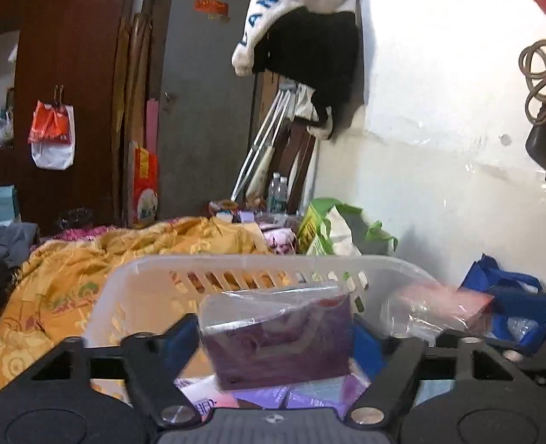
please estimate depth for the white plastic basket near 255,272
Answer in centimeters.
28.7

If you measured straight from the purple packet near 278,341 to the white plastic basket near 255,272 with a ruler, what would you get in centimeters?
16.4

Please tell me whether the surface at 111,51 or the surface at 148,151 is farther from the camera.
surface at 148,151

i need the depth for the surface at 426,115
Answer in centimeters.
87.1

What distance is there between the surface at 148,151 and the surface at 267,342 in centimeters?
252.2

